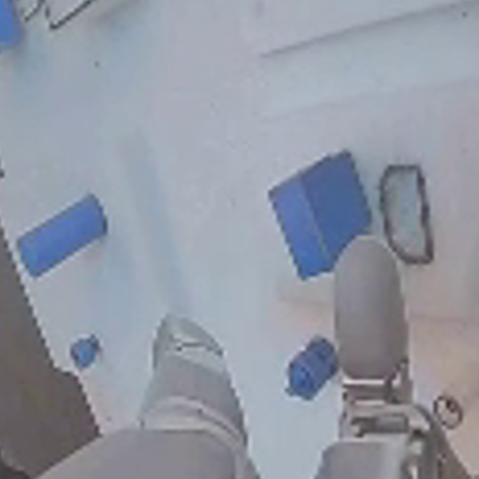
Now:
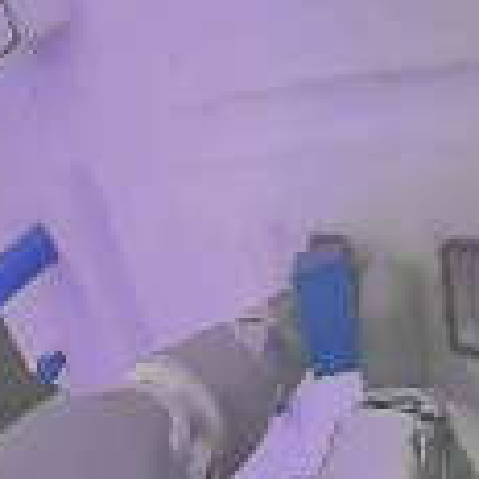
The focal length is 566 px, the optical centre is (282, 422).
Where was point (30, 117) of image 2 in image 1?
[90, 90]
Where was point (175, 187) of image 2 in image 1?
[242, 143]
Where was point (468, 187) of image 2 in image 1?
out of view
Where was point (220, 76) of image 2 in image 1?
[305, 18]
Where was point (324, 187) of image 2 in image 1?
[399, 121]
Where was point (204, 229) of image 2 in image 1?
[268, 182]
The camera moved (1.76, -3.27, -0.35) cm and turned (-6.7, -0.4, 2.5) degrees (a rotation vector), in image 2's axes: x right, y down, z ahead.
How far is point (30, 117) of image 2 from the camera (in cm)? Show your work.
Match in image 1: (90, 90)
Lens distortion: too large to triangulate
Estimated depth ≈ 20.2 cm
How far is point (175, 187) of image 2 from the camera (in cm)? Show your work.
Match in image 1: (242, 143)
Lens distortion: too large to triangulate
Estimated depth ≈ 16.6 cm
